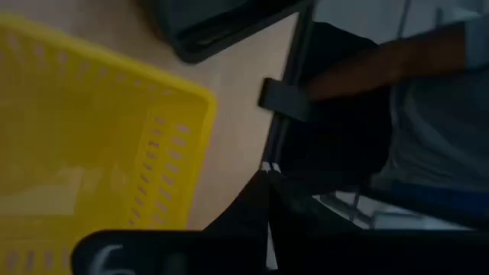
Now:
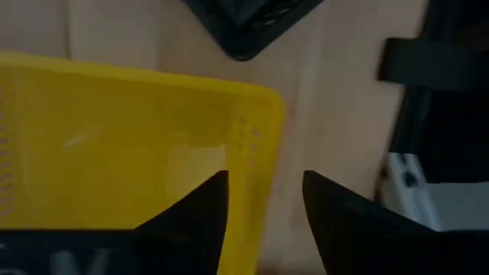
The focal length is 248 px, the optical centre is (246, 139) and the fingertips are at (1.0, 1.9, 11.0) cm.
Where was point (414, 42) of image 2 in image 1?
[279, 84]
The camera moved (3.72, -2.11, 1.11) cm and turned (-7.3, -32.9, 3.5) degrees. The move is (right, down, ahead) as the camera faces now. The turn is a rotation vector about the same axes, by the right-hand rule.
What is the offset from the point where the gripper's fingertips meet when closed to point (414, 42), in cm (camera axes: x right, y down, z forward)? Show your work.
Match in image 1: (279, 84)
Lens distortion: small
With the camera's turn undone = (279, 84) rotated by (7.3, 32.9, -3.5) degrees = (458, 18)
Parallax in x = 458 - 414 = 44 px
Pixels from centre = 458 - 246 = 212 px
Depth = (focal length · move right - pixels from centre · move ahead) / parallax = (248 · 3.72 - 212 · 1.11) / 44 = (922.56 - 235.32) / 44 = 687.24 / 44 = 15.6 cm
Right of the camera ≈ 10.7 cm
Down from the camera ≈ -6.2 cm
From the fingertips = (right, down, depth) - fingertips = (10.7, -6.2, 15.6) - (1.0, 1.9, 11.0) = (9.7, -8.1, 4.6) cm
Between the fingers? no
